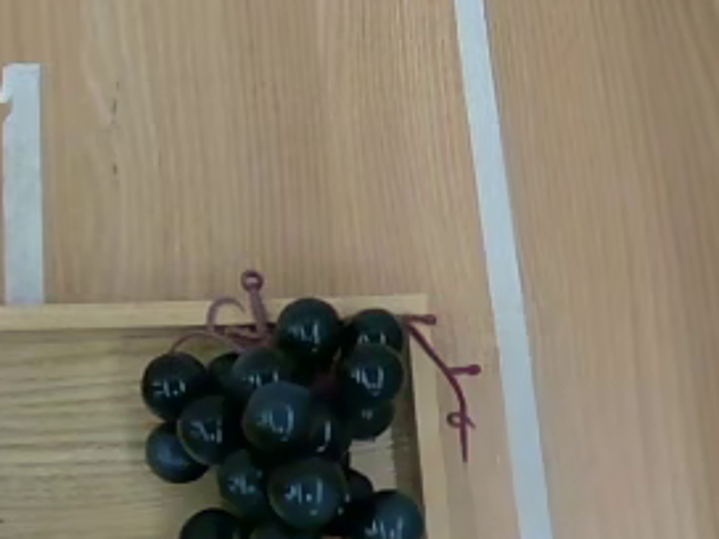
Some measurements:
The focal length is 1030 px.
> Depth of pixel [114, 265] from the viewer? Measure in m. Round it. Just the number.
0.36
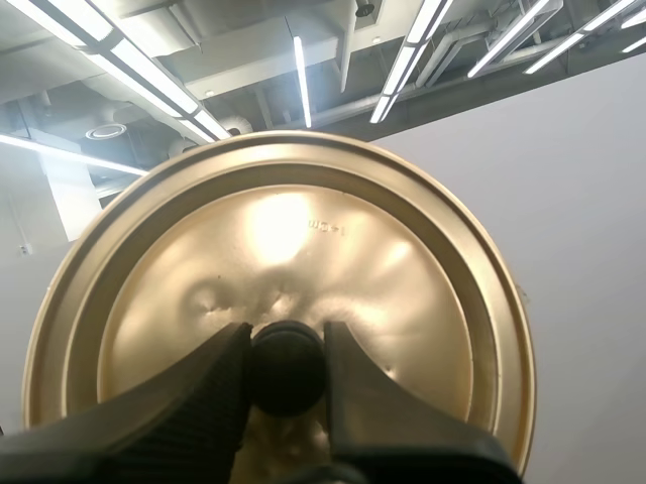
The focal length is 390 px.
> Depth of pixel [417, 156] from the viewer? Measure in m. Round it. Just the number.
0.52
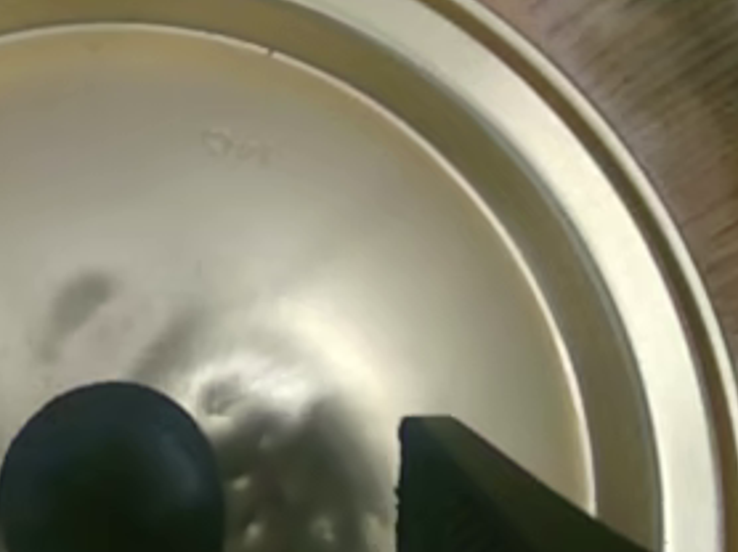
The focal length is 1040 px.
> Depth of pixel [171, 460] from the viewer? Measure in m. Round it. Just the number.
0.13
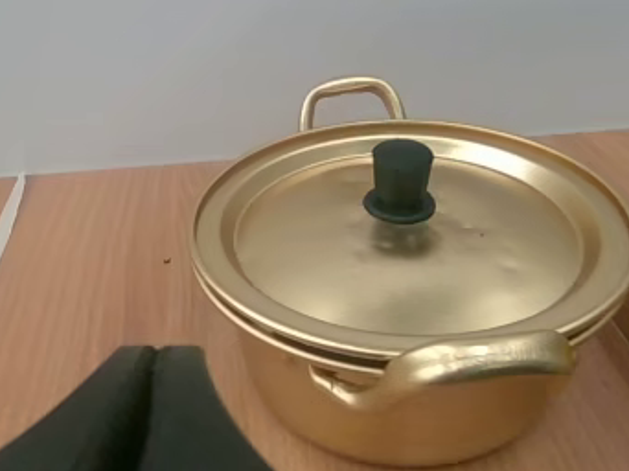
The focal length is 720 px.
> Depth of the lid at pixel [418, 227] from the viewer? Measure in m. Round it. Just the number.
0.28
